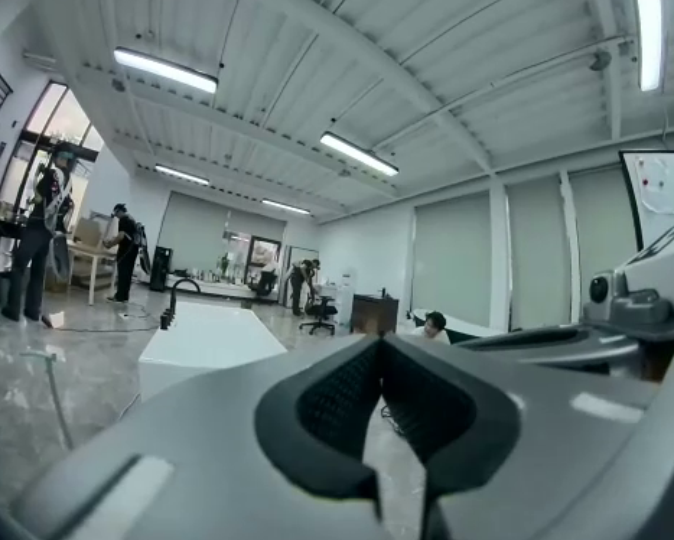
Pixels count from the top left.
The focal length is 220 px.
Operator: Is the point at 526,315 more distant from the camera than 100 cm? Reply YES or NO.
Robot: YES.
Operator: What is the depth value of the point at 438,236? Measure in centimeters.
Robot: Approximately 327.6 cm.
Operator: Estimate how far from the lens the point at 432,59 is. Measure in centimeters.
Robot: Approximately 113.5 cm.
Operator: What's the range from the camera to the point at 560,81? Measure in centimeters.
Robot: Approximately 78.6 cm.
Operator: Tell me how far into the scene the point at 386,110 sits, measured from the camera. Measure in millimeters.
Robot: Approximately 1867 mm.
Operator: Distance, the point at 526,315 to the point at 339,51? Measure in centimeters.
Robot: Approximately 343.6 cm.
